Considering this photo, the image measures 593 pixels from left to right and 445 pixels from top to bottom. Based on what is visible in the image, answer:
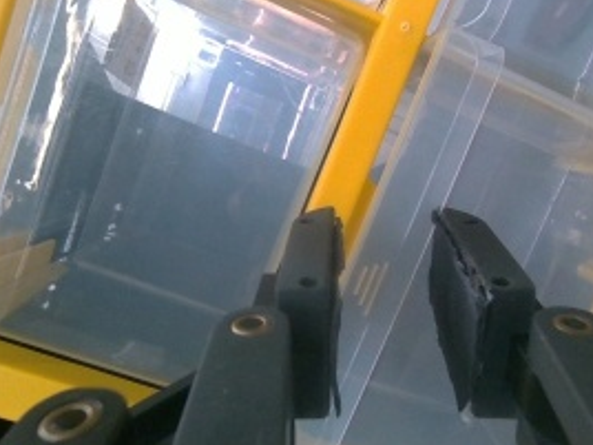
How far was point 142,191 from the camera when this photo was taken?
173 mm

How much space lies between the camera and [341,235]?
0.10 meters

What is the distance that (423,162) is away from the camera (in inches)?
3.99

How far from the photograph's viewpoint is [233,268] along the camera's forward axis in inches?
7.14

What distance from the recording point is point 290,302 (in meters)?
0.07

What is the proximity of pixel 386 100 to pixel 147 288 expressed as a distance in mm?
112

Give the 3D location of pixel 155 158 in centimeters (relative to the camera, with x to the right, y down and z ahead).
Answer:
(-4.8, -2.2, 17.1)

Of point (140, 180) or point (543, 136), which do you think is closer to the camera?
point (543, 136)

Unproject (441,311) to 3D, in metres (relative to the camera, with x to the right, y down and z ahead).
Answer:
(0.028, 0.017, 0.092)

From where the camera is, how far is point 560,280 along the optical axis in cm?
12.0

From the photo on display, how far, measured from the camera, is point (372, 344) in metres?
0.10

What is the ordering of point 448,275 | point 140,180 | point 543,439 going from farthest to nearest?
point 140,180 → point 448,275 → point 543,439

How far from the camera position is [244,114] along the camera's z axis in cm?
16.4

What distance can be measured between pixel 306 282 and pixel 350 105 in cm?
6.3

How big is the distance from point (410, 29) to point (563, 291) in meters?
0.08

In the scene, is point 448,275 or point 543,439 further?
point 448,275

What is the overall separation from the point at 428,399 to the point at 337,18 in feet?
0.33

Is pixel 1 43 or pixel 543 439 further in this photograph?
pixel 1 43

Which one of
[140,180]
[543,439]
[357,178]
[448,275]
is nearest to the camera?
[543,439]

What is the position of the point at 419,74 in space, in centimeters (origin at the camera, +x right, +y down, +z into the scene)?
(3.0, -3.7, 11.6)

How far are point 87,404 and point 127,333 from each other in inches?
4.64

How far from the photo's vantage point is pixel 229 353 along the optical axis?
65 mm

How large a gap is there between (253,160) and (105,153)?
0.05 meters
